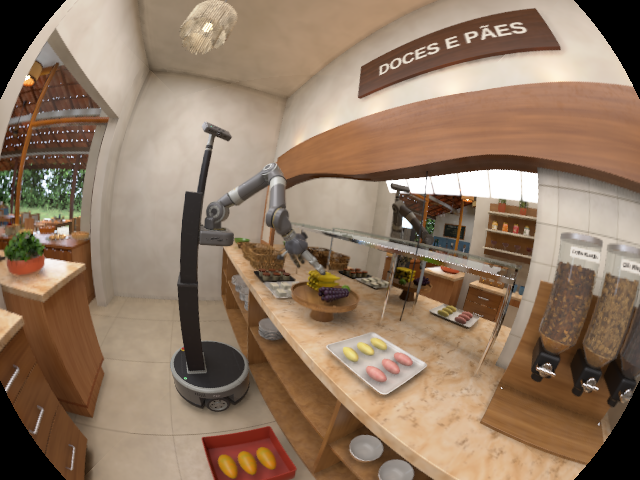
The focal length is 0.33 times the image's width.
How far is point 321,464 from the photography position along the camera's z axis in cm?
60.1

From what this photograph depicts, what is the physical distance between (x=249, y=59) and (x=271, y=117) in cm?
101.7

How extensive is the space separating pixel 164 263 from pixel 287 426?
2449 mm

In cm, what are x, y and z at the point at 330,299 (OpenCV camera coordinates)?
(4.3, 24.5, 84.4)

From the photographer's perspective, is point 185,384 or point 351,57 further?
point 351,57

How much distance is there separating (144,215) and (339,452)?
118.10 inches

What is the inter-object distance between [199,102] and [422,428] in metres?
3.513

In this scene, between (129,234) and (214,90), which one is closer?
(129,234)

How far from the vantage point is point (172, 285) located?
235.6cm

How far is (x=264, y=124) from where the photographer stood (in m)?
2.691

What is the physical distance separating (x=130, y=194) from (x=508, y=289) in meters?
3.416

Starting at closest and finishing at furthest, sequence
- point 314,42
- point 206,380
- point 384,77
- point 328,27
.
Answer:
point 206,380 → point 384,77 → point 328,27 → point 314,42

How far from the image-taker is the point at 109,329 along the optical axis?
1255 mm

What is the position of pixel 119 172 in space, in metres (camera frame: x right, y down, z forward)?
(-2.563, -0.863, 1.718)

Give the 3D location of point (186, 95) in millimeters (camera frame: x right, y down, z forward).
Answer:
(-1821, -1971, 1982)

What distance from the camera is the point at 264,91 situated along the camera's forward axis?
100.65 inches

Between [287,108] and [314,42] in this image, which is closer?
[314,42]

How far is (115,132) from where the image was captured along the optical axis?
1370mm

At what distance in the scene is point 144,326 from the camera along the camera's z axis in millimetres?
1591

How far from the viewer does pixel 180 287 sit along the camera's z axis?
96.2cm

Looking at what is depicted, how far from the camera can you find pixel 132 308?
1.793 m

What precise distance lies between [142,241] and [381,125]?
115.26 inches

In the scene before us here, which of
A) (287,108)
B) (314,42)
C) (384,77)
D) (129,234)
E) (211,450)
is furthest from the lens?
(287,108)
